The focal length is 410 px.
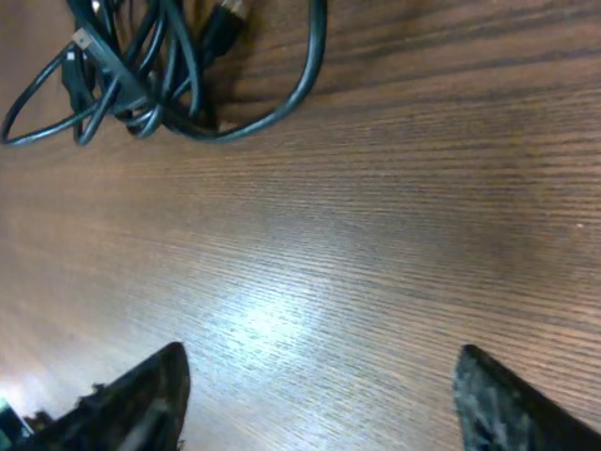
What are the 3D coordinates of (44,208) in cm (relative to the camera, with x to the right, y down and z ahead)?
(-27.1, -1.8, 44.3)

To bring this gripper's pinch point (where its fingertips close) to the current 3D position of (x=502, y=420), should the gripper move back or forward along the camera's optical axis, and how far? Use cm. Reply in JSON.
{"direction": "back", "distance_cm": 2.5}

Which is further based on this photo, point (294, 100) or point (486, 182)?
point (294, 100)

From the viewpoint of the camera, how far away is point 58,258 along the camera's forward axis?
430 mm

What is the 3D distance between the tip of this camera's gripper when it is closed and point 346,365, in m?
0.089

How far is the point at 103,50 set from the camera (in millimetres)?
193

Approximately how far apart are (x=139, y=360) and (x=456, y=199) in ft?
0.934

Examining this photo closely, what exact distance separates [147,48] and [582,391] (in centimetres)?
24.2

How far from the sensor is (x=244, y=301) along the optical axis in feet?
0.732

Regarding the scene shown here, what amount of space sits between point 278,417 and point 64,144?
0.317 meters

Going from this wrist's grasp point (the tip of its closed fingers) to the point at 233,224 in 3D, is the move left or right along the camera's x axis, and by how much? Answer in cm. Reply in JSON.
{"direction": "left", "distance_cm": 4.1}

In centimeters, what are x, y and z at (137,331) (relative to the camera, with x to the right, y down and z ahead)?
(-12.6, 8.2, 32.1)

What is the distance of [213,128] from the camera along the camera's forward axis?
22.0 centimetres

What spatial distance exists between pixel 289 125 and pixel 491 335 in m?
0.119

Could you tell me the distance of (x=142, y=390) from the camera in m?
0.073

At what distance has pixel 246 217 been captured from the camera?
0.214m

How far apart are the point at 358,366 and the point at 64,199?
347 mm

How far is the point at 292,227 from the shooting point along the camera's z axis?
0.628 ft

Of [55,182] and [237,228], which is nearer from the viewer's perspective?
[237,228]

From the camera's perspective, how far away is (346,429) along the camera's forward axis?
18.3cm

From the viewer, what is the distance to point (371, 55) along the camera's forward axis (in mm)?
152

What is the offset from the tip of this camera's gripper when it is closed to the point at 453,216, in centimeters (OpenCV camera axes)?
(4.8, -3.8, 4.2)

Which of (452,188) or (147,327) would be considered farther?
(147,327)

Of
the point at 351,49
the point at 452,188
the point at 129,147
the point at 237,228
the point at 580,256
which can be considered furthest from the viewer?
the point at 129,147

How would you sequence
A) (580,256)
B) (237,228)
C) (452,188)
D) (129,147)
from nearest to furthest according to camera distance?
(580,256)
(452,188)
(237,228)
(129,147)

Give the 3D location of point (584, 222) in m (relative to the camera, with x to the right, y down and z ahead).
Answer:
(0.081, -0.001, 0.111)

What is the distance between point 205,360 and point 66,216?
0.770 feet
